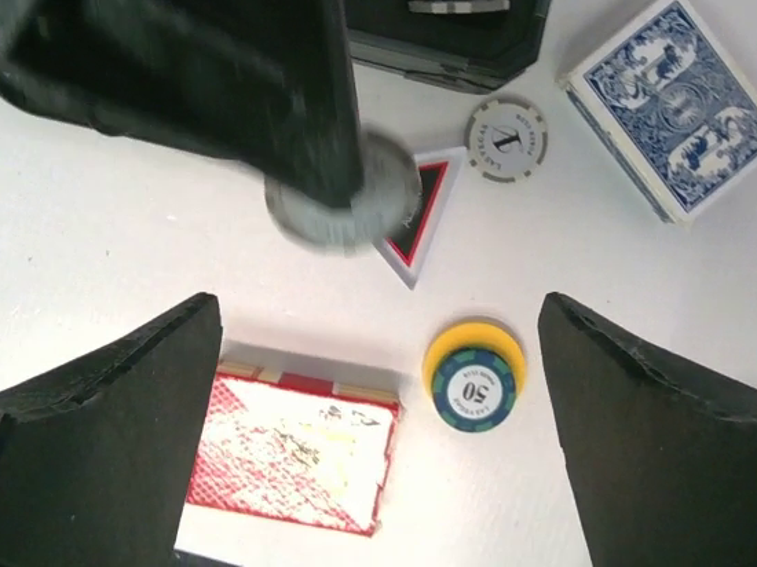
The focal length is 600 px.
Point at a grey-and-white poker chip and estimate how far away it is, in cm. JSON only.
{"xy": [508, 125], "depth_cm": 28.3}
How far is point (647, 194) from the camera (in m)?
0.283
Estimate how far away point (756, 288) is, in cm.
29.5
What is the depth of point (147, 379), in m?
0.102
